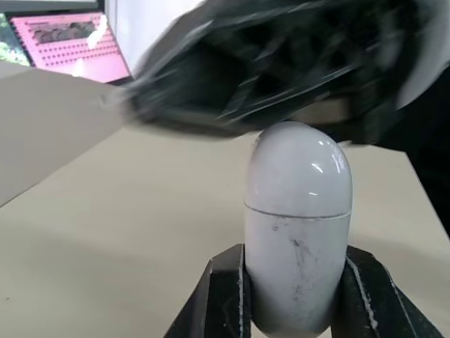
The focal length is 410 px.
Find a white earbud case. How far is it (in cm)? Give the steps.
Position in the image: (299, 231)
Edge pixels: (245, 232), (348, 234)
Apparent size = sqrt((348 - 245)^2 + (234 - 232)^2) = 103 px
Physical size: about 1.9 cm
Depth = focal length * physical size / apparent size = 410 * 1.9 / 103 = 7.6 cm
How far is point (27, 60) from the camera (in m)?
0.863
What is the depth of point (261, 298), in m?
0.079
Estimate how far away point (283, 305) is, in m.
0.077
